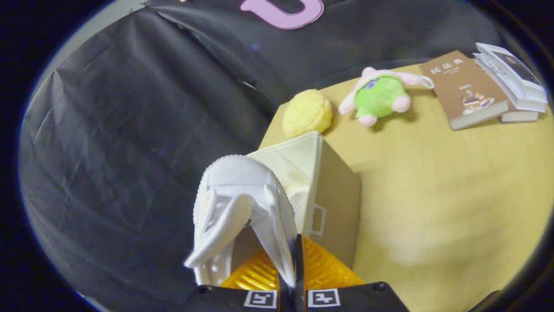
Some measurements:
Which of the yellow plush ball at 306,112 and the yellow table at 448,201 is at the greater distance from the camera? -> The yellow plush ball is further.
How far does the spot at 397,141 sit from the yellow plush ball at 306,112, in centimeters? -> About 24.9 cm.
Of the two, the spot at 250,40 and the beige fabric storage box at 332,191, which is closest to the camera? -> Going with the beige fabric storage box at 332,191.
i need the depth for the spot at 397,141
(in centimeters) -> Somewhere near 34.5 cm.
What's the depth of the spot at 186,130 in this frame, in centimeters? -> Roughly 75.4 cm from the viewpoint.
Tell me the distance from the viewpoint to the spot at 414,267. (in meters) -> It's roughly 0.177 m from the lens.
